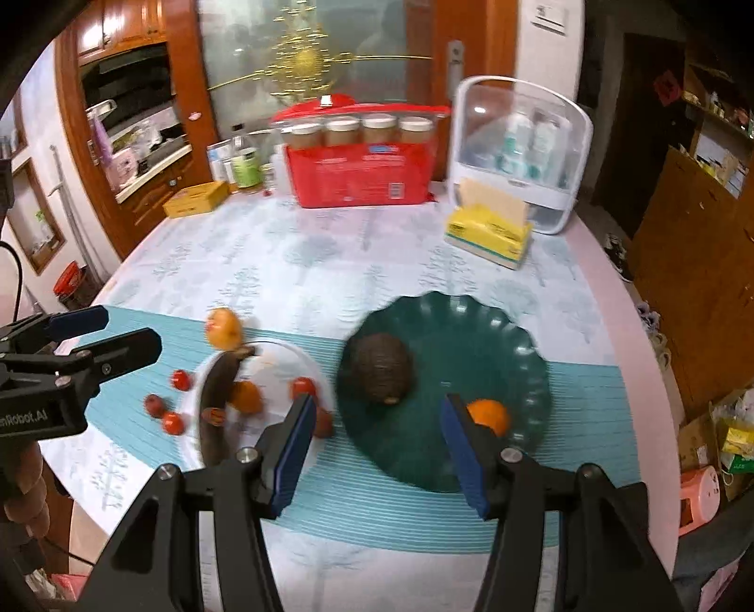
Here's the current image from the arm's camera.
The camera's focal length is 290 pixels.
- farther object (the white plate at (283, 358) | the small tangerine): The white plate
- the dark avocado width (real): 2.3in
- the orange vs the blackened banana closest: The blackened banana
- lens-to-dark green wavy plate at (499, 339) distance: 13.0in
